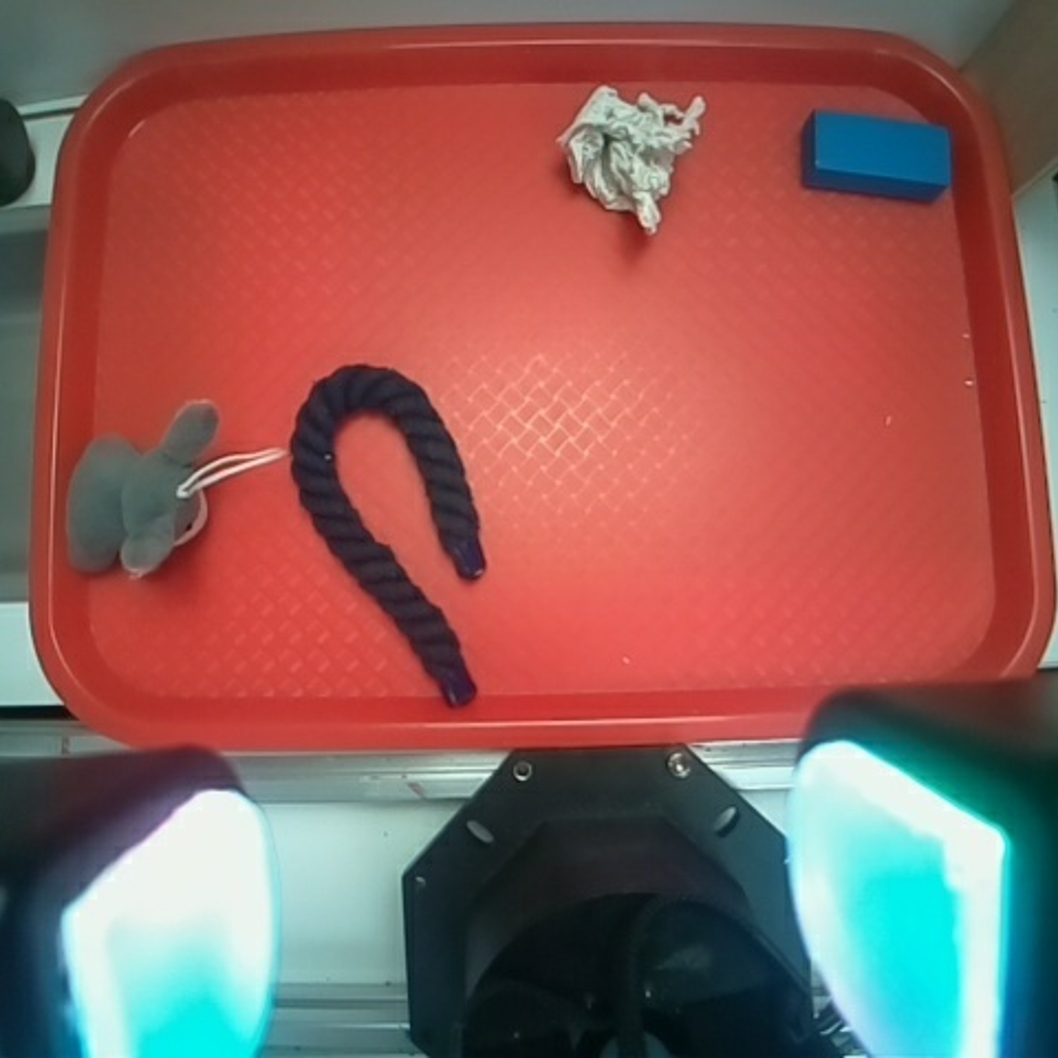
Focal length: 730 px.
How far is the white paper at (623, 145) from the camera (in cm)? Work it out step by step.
True size ≈ 5.1 cm
Endpoints: (600, 204), (645, 93)
Size in pixels = √((645 − 600)² + (204 − 93)²) = 120 px
Distance from the camera = focal length × true size / size in pixels = 730 × 5.1 / 120 = 31.0 cm
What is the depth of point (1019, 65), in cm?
28.2
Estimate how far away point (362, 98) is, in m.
0.313
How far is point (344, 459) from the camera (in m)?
0.298
